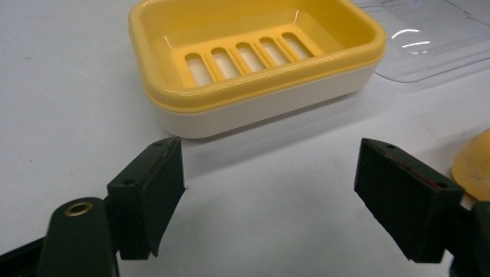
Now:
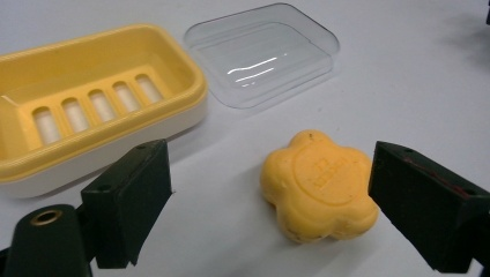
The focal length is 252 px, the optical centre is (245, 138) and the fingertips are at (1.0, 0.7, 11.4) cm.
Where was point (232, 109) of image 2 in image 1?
[390, 81]
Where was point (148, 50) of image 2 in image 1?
[296, 7]
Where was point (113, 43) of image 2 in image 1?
out of view
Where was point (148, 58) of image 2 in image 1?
[295, 16]
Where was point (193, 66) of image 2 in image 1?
[369, 20]
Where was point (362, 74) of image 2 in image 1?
out of view
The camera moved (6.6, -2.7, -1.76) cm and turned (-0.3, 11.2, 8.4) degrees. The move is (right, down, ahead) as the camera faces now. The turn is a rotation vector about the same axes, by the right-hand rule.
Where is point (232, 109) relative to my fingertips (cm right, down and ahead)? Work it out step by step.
Match in image 1: (390, 81)
Lens distortion: small
With the camera's turn undone = (390, 81) rotated by (0.3, -11.2, -8.4) degrees = (322, 69)
Shift in x = 322 - 232 = 90 px
Pixels from centre = 322 - 245 = 77 px
Depth = (focal length * move right - pixels from centre * move ahead) / shift = (252 * 6.6 - 77 * (-1.76)) / 90 = (1663.2 - (-135.52)) / 90 = 1798.72 / 90 = 20.0 cm
Right of the camera = (x - centre x) * depth / focal length = (232 - 245) * 20.0 / 252 = -1.0 cm
Down from the camera = (y - centre y) * depth / focal length = (109 - 138) * 20.0 / 252 = -2.3 cm
From the fingertips = (right, down, depth) - fingertips = (-1.0, -2.3, 20.0) - (1.0, 0.7, 11.4) = (-2.0, -3.0, 8.6) cm
Between the fingers? no
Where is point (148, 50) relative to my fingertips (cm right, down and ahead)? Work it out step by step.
Match in image 1: (296, 7)
Lens distortion: small
With the camera's turn undone = (296, 7) rotated by (0.3, -11.2, -8.4) degrees = (227, 5)
Shift in x = 227 - 148 = 79 px
Pixels from centre = 227 - 245 = -18 px
Depth = (focal length * move right - pixels from centre * move ahead) / shift = (252 * 6.6 - (-18) * (-1.76)) / 79 = (1663.2 - 31.68) / 79 = 1631.52 / 79 = 20.7 cm
Right of the camera = (x - centre x) * depth / focal length = (148 - 245) * 20.7 / 252 = -8.0 cm
Down from the camera = (y - centre y) * depth / focal length = (50 - 138) * 20.7 / 252 = -7.2 cm
From the fingertips = (right, down, depth) - fingertips = (-8.0, -7.2, 20.7) - (1.0, 0.7, 11.4) = (-9.0, -7.9, 9.3) cm
Between the fingers? no
